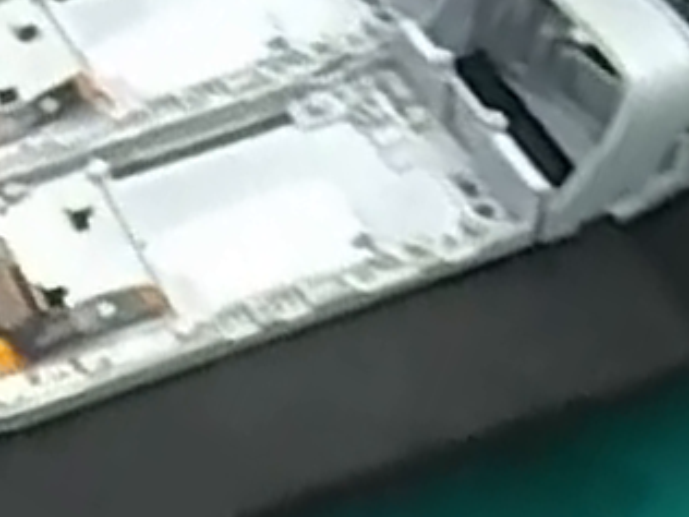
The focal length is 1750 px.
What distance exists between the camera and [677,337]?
48.8 cm

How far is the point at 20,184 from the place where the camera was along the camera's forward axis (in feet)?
1.610

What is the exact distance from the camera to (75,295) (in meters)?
0.464

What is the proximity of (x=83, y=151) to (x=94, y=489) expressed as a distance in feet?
0.352

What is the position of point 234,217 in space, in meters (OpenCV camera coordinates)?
(-0.031, -0.012, 0.491)

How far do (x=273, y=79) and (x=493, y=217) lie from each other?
0.083 meters

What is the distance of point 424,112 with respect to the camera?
518mm

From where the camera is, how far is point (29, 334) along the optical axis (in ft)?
1.496

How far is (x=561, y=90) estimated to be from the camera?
57.5 centimetres

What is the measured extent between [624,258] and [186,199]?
4.87 inches

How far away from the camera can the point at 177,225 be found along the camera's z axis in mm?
488

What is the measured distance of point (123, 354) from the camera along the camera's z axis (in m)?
0.454

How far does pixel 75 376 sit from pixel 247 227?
0.229 ft

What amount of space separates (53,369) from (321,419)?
71mm

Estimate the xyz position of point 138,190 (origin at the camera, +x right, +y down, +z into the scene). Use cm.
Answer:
(-5.9, -1.9, 49.5)

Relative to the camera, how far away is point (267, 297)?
0.466 metres

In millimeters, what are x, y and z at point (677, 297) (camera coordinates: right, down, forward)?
(91, 10, 497)
